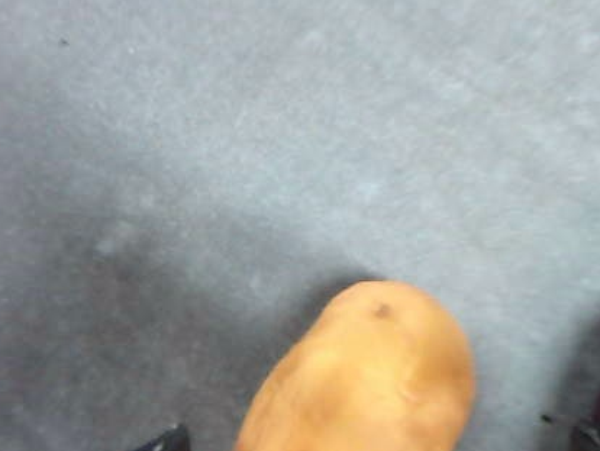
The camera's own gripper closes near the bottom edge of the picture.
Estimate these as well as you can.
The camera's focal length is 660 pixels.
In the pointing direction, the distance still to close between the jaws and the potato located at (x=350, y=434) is 38 millimeters.
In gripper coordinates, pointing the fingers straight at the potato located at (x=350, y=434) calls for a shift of 9 millimeters to the left and 20 millimeters down.
